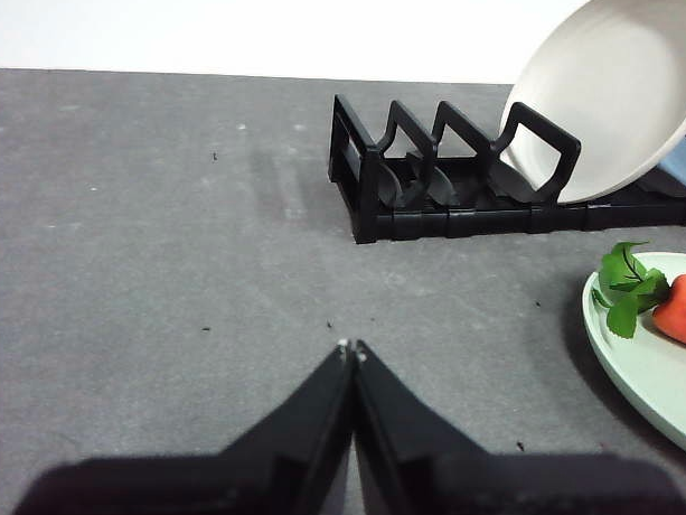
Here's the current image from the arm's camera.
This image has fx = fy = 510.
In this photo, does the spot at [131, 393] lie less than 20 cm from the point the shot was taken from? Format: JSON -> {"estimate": false}
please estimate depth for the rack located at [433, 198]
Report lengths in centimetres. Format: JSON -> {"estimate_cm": 41.6}
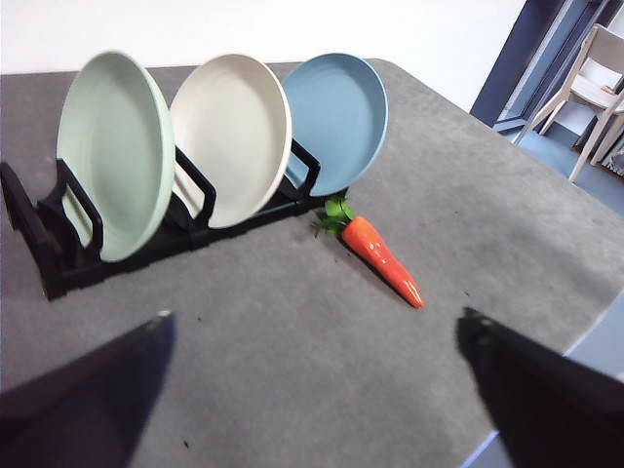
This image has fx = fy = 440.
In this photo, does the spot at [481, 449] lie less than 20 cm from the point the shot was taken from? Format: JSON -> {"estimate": false}
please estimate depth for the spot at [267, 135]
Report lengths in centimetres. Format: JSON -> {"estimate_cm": 50.0}
